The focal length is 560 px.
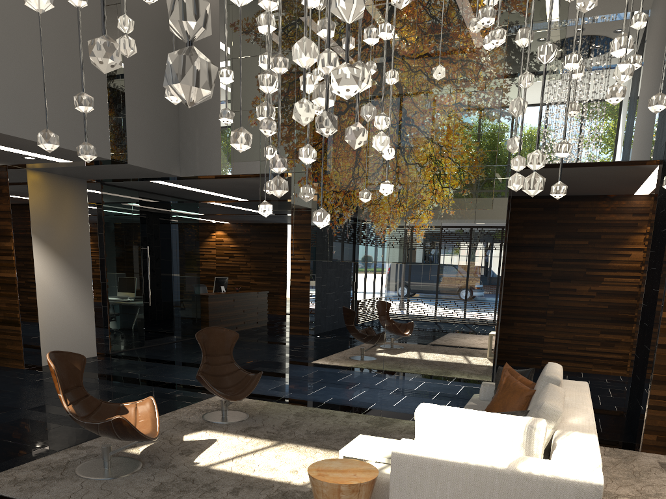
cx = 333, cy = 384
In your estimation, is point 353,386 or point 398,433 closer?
point 398,433

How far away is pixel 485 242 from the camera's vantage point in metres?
6.69

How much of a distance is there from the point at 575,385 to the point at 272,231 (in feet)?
45.9

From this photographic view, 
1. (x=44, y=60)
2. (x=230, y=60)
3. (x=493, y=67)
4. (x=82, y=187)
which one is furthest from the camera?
(x=82, y=187)

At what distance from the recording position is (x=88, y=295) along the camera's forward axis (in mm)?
9071

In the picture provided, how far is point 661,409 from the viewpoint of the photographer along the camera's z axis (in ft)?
16.7

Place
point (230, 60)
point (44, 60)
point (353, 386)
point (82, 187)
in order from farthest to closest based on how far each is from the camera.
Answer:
point (82, 187) → point (353, 386) → point (230, 60) → point (44, 60)

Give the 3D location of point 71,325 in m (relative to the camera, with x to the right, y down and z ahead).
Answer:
(-4.11, -0.93, 8.83)

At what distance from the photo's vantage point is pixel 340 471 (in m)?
3.08

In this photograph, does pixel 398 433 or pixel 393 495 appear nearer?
pixel 393 495

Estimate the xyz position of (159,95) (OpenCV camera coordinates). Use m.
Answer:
(-2.33, -3.89, 7.55)

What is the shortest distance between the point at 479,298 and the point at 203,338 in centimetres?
333

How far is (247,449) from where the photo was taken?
4.94 metres

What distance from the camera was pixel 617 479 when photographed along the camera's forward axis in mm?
4501

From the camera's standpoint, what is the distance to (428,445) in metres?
3.04

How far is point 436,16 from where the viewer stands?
18.4 feet

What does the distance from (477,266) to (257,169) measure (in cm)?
327

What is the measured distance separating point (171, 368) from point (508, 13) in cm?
616

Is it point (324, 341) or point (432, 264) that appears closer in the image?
point (432, 264)

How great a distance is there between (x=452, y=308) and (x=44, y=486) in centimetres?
492

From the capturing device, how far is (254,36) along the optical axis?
6.36 metres

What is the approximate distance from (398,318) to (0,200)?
18.5ft

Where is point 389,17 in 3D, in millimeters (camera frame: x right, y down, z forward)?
(579, -3781, 5774)
